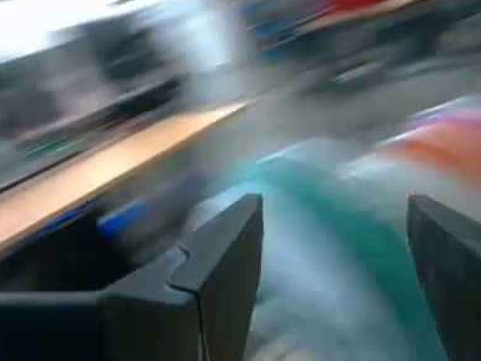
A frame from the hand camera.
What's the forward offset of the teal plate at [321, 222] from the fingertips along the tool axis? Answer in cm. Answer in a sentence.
Ignoring sideways offset, the teal plate at [321, 222] is ahead of the fingertips along the gripper's pointing direction by 10.7 centimeters.
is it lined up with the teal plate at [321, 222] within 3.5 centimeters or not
nope
